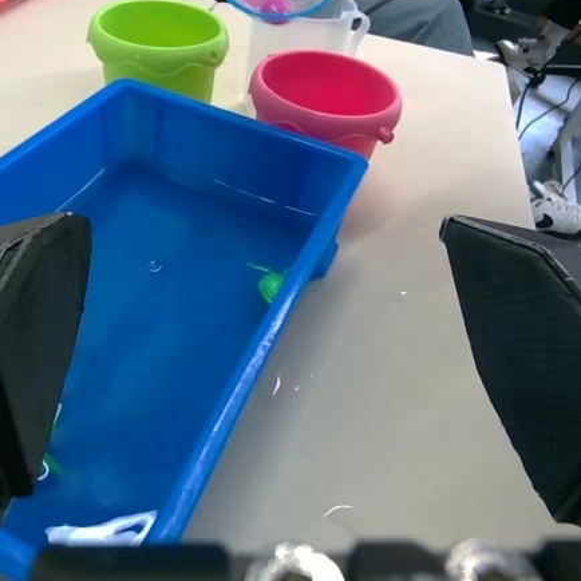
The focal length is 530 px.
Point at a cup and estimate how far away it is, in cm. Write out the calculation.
Location: (126, 44)
Edge pixels: (88, 31), (223, 58)
Apparent size = √((223 - 88)² + (58 - 31)²) = 138 px
Actual size ≈ 11.2 cm
Depth = focal length × actual size / apparent size = 530 × 11.2 / 138 = 43.0 cm
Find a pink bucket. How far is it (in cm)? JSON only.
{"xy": [332, 98], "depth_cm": 44.2}
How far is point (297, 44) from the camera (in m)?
0.45
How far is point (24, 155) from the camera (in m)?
0.31
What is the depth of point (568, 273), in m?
0.07
